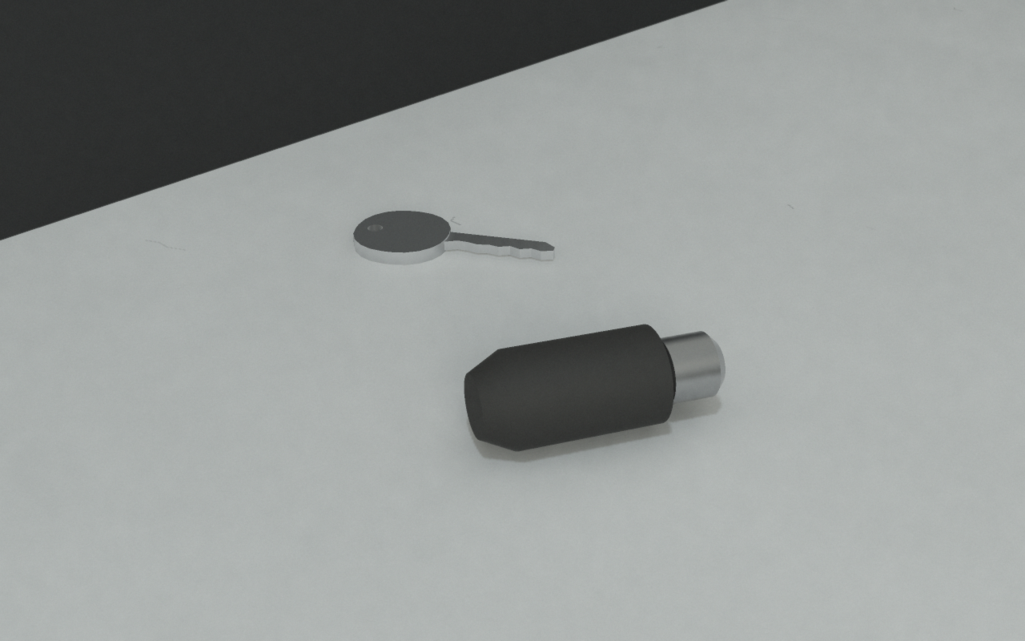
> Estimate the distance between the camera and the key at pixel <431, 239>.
12.4 inches.
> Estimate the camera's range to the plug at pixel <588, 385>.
9.2 inches.
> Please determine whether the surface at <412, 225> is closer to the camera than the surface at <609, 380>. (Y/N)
N.
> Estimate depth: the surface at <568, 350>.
9.3 inches.
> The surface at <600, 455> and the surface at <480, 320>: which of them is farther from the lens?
The surface at <480, 320>.
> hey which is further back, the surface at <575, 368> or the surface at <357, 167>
The surface at <357, 167>.
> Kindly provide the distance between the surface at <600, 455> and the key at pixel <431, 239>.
3.8 inches.
